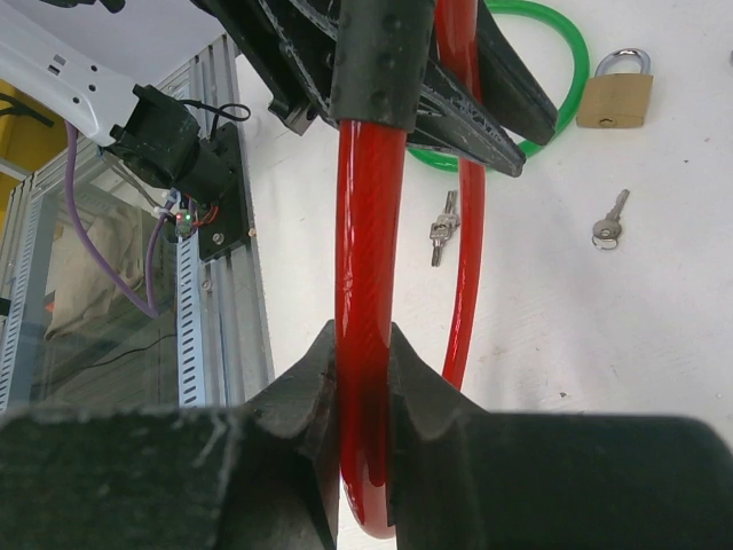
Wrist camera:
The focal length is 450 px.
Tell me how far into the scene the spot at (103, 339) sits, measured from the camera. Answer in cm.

About 77.3 centimetres

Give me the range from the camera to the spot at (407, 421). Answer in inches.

About 2.8 inches

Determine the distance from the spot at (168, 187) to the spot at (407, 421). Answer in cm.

About 49.0 centimetres

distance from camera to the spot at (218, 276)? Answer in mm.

About 511 millimetres

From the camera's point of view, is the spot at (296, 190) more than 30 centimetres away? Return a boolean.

True

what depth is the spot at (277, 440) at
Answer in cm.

About 4.4 centimetres

